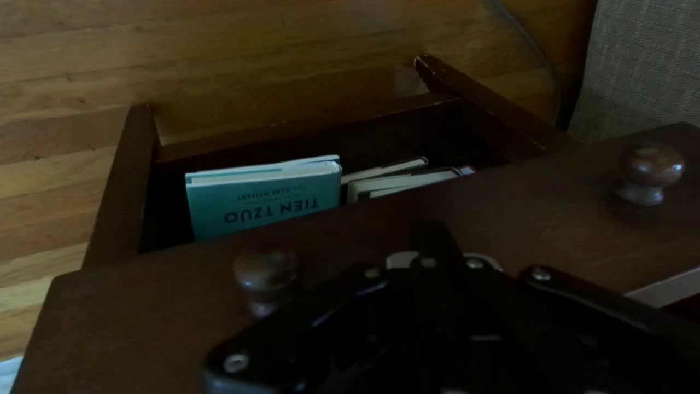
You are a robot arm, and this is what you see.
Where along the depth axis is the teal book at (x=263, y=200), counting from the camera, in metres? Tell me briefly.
Depth: 0.42 m.
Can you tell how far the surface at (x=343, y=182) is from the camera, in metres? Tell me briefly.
Looks like 0.50 m.
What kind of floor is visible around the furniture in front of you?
A wooden plank floor.
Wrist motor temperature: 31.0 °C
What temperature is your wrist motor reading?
My wrist motor is reading 31.0 °C.
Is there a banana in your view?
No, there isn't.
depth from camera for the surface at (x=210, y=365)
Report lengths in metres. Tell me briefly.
Depth: 0.08 m.
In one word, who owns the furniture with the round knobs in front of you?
Unknown.
